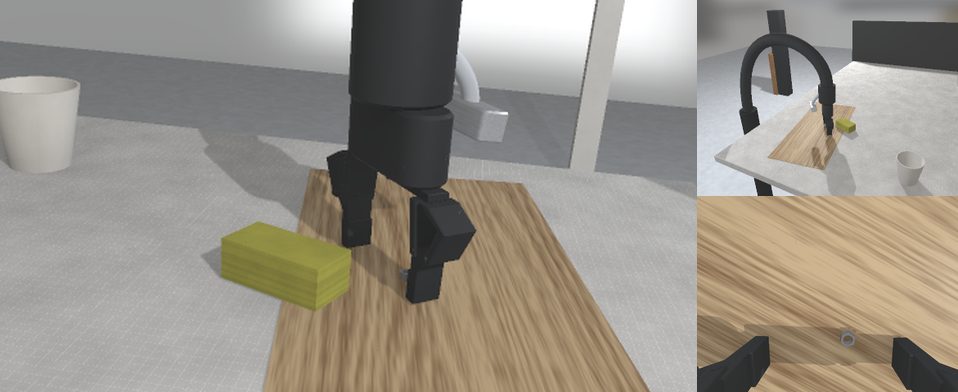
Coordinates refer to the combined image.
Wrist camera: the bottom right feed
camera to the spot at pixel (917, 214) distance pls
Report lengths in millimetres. 99 millimetres.
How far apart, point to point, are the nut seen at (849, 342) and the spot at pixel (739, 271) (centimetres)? 9.5 centimetres.
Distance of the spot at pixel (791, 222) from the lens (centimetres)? 10.2 centimetres.
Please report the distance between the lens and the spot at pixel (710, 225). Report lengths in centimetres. 10.4 centimetres.
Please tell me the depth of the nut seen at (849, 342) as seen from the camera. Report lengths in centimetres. 10.9 centimetres.
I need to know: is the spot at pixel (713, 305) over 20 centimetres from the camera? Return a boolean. False
